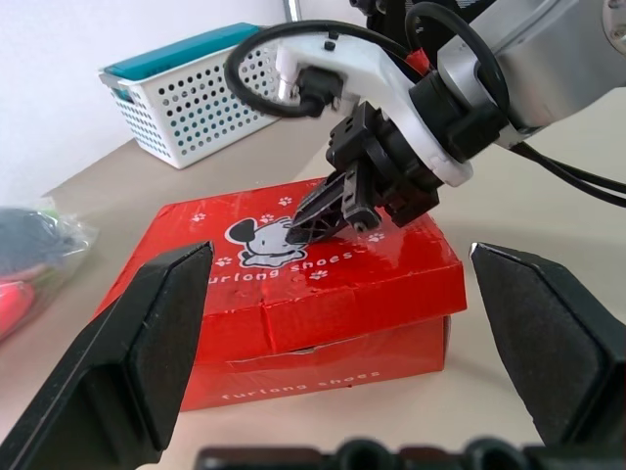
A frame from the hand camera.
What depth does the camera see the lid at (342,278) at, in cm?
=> 20.2
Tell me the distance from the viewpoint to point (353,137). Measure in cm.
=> 19.4
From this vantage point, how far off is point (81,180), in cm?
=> 57.0
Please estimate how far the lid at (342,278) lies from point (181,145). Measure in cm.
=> 41.1
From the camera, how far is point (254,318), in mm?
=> 196
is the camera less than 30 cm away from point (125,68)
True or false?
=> False.
